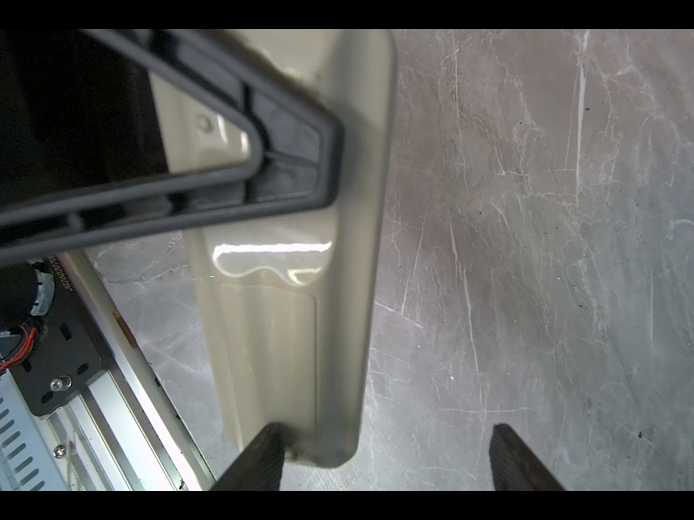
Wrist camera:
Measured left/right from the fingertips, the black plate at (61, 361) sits 0.280 meters left.
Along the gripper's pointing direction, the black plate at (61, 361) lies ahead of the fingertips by 0.140 meters.
